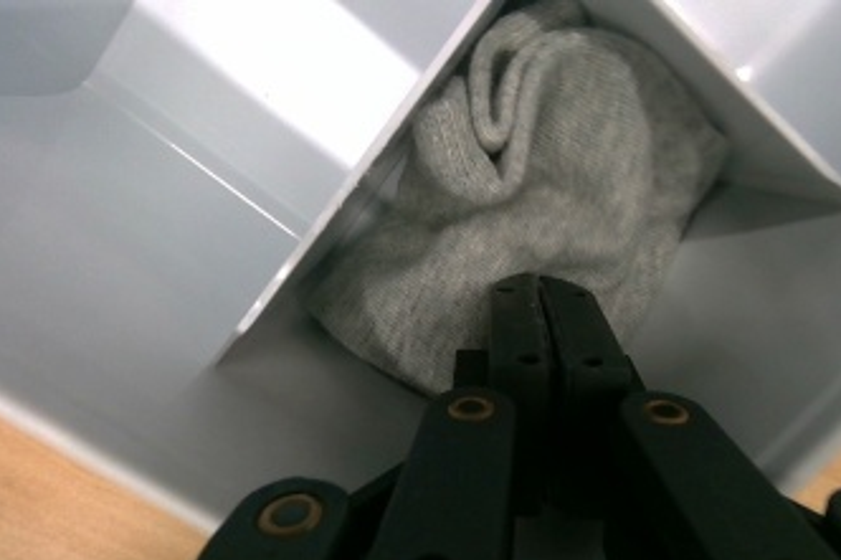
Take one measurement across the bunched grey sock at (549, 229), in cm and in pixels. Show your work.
Real size ≈ 5.0 cm
Edge pixels: (414, 148), (655, 292)
Size in the image = √((655 − 414)² + (292 − 148)²) = 281 px
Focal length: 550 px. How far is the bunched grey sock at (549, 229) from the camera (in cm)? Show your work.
Depth = focal length × real size / size in the image = 550 × 5.0 / 281 = 9.8 cm
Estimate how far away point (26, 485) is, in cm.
14.4
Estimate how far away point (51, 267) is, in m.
0.08
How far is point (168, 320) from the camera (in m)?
0.08
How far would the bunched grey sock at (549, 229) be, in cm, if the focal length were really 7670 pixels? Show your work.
Depth = focal length × real size / size in the image = 7670 × 5.0 / 281 = 136.5 cm
